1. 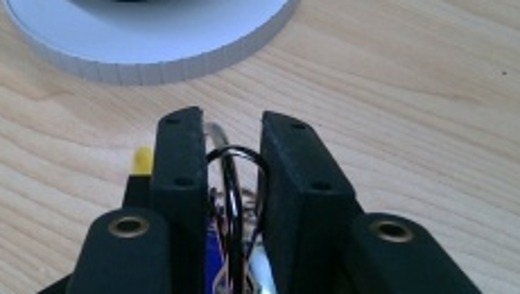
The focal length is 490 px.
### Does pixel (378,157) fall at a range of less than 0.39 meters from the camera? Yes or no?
Yes

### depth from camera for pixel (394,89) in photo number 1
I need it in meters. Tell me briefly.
Around 0.236 meters.

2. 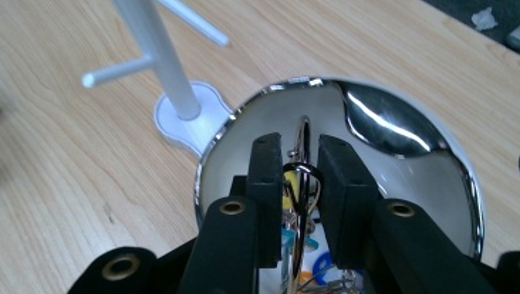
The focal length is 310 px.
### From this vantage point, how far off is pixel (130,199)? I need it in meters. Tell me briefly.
0.248 meters or so.

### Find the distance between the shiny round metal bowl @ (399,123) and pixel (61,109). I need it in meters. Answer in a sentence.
They're about 0.296 meters apart.

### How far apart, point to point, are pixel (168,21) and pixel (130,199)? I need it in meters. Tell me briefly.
About 0.192 meters apart.

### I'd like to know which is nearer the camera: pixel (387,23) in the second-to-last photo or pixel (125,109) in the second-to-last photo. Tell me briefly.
Pixel (125,109) in the second-to-last photo, it seems.

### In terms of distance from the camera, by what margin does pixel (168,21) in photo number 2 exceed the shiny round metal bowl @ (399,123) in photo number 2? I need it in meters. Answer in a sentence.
It's 0.206 meters farther away.

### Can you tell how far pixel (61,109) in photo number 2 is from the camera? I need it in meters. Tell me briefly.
Roughly 0.294 meters from the viewpoint.

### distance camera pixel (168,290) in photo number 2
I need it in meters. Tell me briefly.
Around 0.064 meters.

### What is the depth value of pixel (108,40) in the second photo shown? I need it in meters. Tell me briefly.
Around 0.326 meters.

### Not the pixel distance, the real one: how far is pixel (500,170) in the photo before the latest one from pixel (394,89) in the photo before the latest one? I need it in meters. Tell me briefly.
About 0.055 meters, straight-line.

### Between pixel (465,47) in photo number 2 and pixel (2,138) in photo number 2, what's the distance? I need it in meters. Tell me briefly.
Estimated: 0.432 meters.

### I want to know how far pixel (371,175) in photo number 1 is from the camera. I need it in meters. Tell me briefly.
0.212 meters from the camera.

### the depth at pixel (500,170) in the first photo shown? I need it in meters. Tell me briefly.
0.217 meters.

